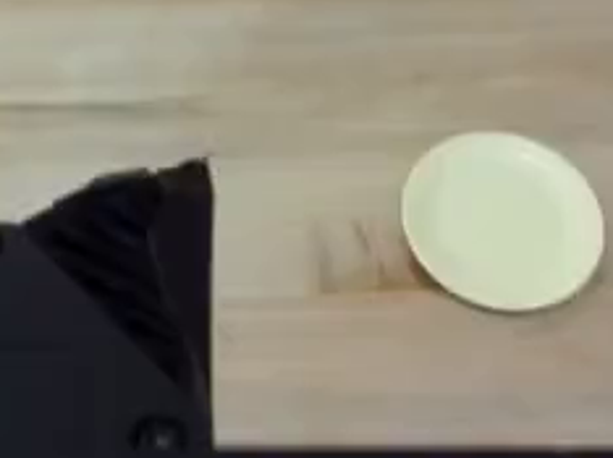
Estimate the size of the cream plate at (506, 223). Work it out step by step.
Physical size: about 11.5 cm
Edge pixels: (402, 222), (603, 222)
Size in the image = 603 - 402 = 201 px
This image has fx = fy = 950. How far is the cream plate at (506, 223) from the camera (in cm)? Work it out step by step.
Depth = focal length * physical size / size in the image = 950 * 11.5 / 201 = 54.4 cm
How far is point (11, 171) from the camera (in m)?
0.590
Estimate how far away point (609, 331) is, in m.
0.525
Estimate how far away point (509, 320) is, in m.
0.529
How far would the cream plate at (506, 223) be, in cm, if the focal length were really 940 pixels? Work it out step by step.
Depth = focal length * physical size / size in the image = 940 * 11.5 / 201 = 53.8 cm
